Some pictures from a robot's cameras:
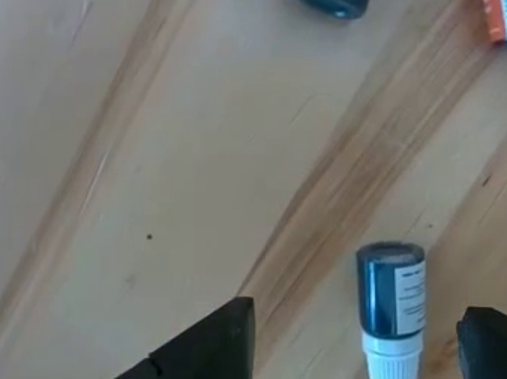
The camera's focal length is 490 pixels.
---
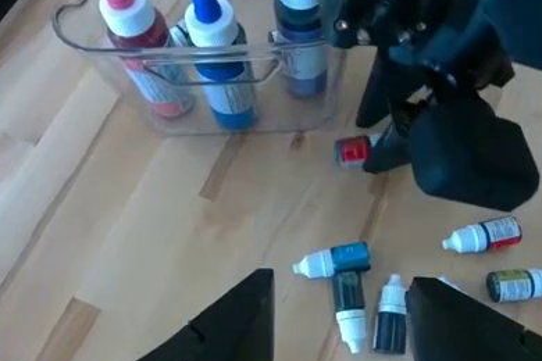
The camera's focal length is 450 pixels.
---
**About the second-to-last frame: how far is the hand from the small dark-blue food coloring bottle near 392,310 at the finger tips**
Close to 1.0 inches.

